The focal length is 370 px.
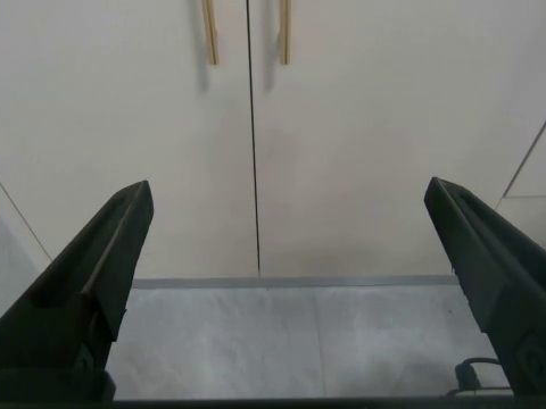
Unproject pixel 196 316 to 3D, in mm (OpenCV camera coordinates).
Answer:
(-170, 246, 806)

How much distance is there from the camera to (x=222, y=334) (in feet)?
2.551

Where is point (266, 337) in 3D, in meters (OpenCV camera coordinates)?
(-0.015, 0.279, 0.773)

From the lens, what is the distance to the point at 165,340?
766 mm

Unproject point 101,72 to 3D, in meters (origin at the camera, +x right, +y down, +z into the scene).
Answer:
(-0.209, -0.162, 0.445)

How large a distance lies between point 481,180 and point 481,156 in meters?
0.051

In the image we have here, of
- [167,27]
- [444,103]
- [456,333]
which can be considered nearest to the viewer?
[167,27]

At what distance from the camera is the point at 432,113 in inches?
19.84

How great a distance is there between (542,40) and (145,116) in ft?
1.623

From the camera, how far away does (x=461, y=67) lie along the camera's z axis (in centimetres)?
46.1

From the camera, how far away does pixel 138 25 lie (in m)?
0.410

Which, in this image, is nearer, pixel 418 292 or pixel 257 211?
pixel 257 211

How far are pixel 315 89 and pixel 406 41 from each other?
11.7cm

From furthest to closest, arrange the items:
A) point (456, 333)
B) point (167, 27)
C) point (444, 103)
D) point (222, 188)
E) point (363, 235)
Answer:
point (456, 333) → point (363, 235) → point (222, 188) → point (444, 103) → point (167, 27)

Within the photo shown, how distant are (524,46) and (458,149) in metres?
0.151

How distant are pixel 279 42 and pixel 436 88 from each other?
21.1 cm

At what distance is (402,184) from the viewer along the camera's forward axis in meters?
0.592

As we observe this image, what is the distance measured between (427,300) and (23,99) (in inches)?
33.15

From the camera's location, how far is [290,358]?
0.744 meters

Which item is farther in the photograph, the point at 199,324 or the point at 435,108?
the point at 199,324

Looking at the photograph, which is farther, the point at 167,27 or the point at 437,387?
the point at 437,387

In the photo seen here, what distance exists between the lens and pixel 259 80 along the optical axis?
46.1 cm

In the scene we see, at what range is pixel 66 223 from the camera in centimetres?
62.8
